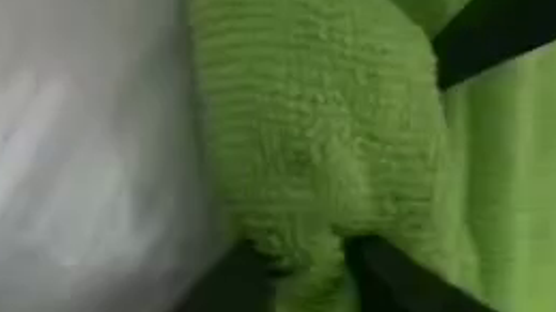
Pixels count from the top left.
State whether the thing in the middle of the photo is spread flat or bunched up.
Bunched up
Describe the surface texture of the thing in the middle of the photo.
It has fine ridges running across it, like a ribbed weave.
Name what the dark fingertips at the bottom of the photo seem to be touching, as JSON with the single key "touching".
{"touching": "green cloth"}
Distance of the surface at (18, 107) from the lens (m)? A rough figure will do. Format: JSON
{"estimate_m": 0.09}
From where this photo was taken, how far away is the spot at pixel (311, 266) (m)? A rough figure will do. Format: JSON
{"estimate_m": 0.10}
How much distance separates the camera from the surface at (122, 5) (m)? A rough figure will do. Format: JSON
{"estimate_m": 0.10}
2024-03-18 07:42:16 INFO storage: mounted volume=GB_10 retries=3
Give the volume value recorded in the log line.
The volume recorded in the log line is GB_10.
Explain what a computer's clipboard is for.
It temporarily holds copied or cut data so that it can be pasted somewhere else.
